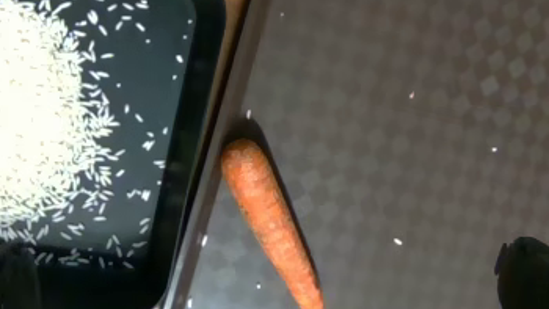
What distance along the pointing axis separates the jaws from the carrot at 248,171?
roughly 17.1 cm

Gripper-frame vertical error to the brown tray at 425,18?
down 3.2 cm

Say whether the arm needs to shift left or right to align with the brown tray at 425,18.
right

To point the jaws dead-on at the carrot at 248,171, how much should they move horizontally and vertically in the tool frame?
left 0.8 cm; down 10.0 cm

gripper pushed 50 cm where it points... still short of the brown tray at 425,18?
no

